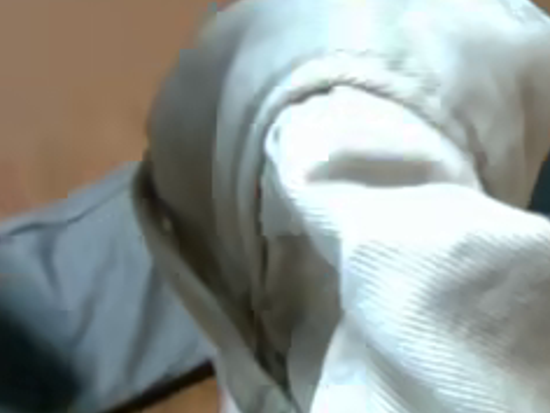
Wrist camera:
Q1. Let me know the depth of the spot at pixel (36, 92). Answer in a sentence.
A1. The camera sees the spot at pixel (36, 92) at a depth of 95.0 cm.

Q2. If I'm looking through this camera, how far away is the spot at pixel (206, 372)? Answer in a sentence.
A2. Along the camera's viewing axis, the spot at pixel (206, 372) is 58.6 cm out.

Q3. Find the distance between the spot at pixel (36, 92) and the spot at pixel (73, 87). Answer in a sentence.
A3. The distance of the spot at pixel (36, 92) from the spot at pixel (73, 87) is about 4.0 cm.

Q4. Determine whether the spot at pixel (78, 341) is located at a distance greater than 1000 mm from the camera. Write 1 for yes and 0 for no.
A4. 0

